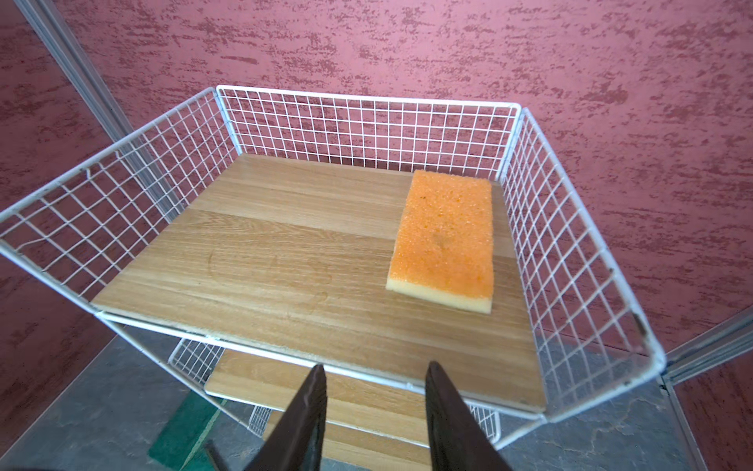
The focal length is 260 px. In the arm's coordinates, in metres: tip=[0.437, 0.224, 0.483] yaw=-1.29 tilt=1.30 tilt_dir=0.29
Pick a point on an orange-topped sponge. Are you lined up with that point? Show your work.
Orange-topped sponge: at (440, 267)
Spot straight below the gripper: (372, 425)
Offset right in the picture: about 0.045 m
Offset up in the picture: about 0.074 m
Picture right, in the arm's axes = (cos(yaw), sin(yaw)) = (cos(-1.29), sin(-1.29)) = (0.277, -0.961)
Picture up, in the arm's axes = (-sin(yaw), cos(yaw)) = (0.961, 0.277)
Move = offset right * picture right + offset up * picture up = 0.045 * (0.277, -0.961) + 0.074 * (0.961, 0.277) = (0.084, -0.023) m
Goal = tip + move = (0.437, 0.224) + (0.084, -0.023) = (0.521, 0.201) m
Distance to move = sqrt(0.084^2 + (-0.023)^2) = 0.087 m
Lined up (within 0.02 m)? 0.087 >= 0.02, so no
